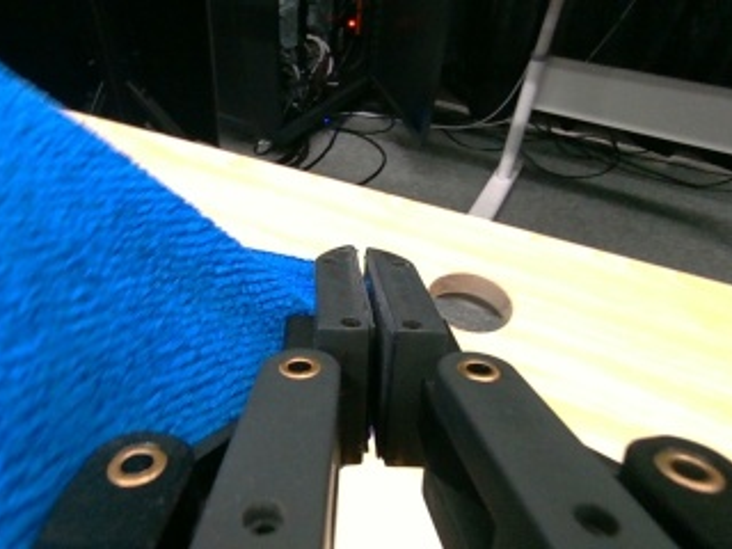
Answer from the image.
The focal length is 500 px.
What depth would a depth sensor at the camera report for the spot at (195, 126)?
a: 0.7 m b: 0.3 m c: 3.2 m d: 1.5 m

d

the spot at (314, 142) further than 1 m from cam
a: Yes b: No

a

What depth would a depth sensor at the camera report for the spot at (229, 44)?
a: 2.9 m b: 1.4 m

b

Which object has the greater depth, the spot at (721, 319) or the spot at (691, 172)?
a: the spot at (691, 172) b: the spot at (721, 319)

a

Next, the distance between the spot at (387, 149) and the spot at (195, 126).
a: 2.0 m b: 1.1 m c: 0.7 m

c

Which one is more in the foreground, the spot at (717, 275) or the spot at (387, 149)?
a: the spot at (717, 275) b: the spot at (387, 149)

a

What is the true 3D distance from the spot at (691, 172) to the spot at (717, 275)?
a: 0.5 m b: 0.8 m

a

